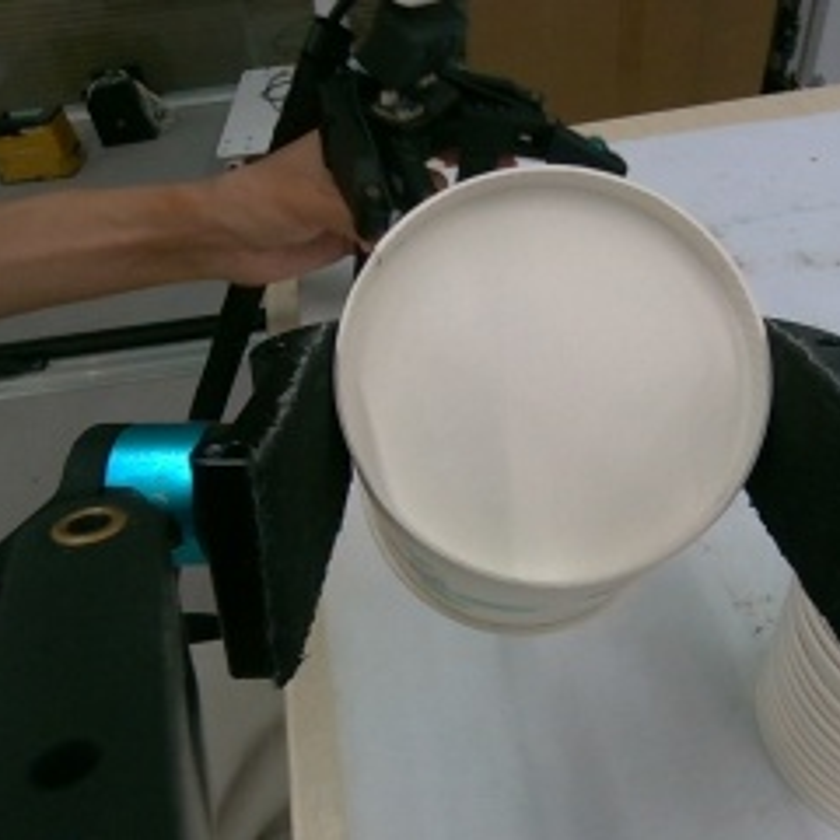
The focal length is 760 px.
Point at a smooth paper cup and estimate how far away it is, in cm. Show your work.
Position in the image: (554, 355)
Edges: (350, 450), (760, 331)
Size in pixels = sqrt((760 - 350)^2 + (450 - 331)^2) = 427 px
Actual size ≈ 5.4 cm
Depth = focal length * actual size / size in pixels = 760 * 5.4 / 427 = 9.6 cm
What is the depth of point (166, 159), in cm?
205.4
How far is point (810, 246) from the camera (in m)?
0.431
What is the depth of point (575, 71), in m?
1.666
